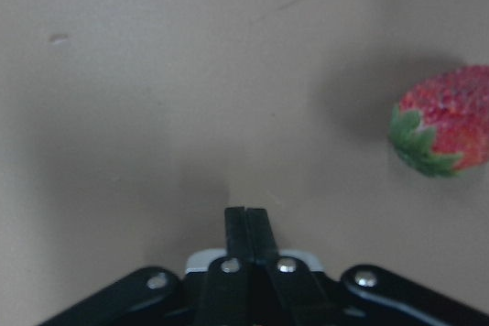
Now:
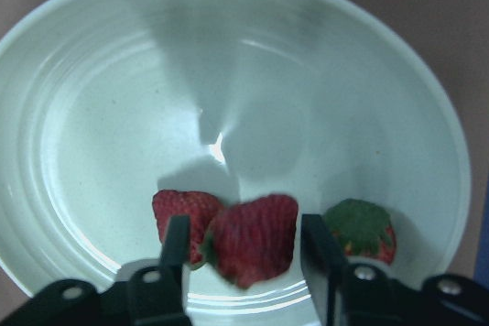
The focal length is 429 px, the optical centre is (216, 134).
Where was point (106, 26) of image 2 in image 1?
out of view
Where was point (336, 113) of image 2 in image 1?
out of view
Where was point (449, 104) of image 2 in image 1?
out of view
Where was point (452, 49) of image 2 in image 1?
out of view
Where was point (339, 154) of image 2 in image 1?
out of view
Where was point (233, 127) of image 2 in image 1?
out of view
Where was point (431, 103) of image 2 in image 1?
out of view
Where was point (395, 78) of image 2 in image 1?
out of view
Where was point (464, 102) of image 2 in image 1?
out of view
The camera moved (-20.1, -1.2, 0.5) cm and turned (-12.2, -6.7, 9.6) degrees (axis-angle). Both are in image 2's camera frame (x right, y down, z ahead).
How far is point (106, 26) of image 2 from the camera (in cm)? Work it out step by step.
In image 1: out of view, so can't triangulate
Depth ≈ 14.6 cm
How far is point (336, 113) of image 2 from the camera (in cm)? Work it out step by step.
In image 1: out of view, so can't triangulate
Depth ≈ 16.2 cm
